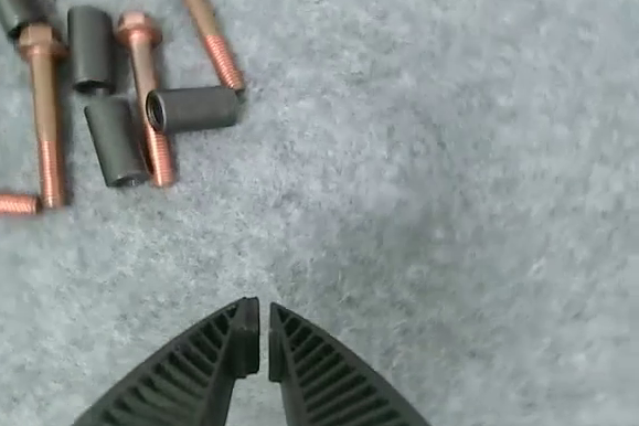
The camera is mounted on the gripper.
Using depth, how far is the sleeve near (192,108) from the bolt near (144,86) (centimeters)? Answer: 2.7 cm
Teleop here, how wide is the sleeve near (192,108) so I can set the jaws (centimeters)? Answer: 1.7 cm
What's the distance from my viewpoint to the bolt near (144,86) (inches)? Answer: 8.4 in
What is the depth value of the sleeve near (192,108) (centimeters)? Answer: 20.3 cm
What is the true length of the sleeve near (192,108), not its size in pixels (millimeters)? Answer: 39 mm
